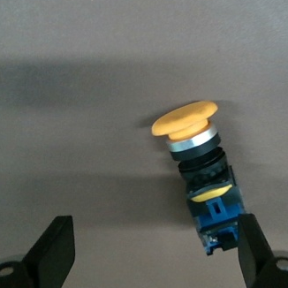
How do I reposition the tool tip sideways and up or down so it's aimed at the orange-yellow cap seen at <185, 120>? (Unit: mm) Translate 15 millimeters to the right and 46 millimeters up.
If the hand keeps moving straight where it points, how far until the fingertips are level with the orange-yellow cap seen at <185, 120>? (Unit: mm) 27 millimeters ahead.
